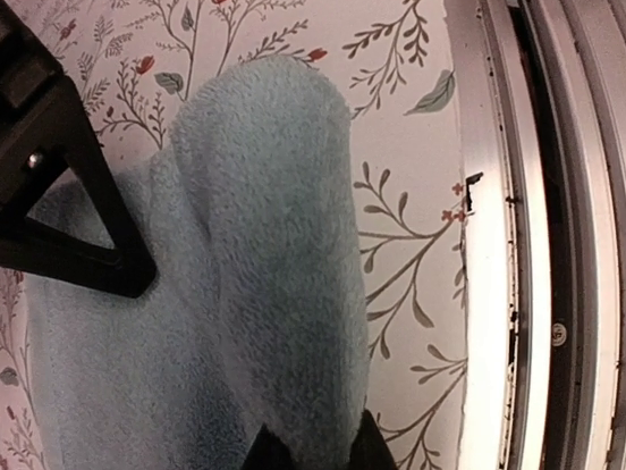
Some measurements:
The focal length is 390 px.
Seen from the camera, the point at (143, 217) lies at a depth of 153 mm.
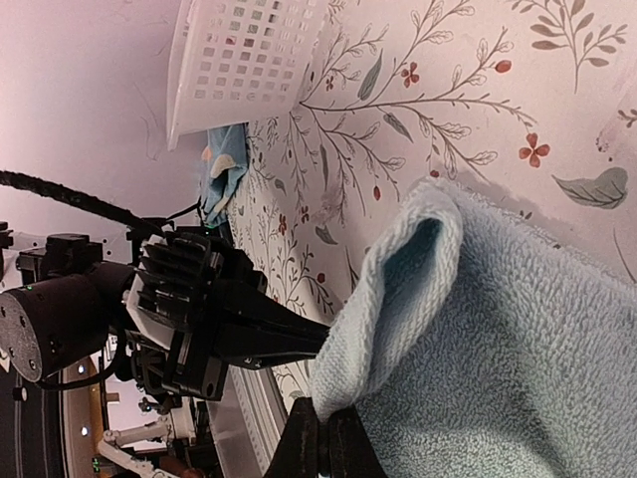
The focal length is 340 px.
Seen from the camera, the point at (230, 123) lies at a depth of 252 mm.
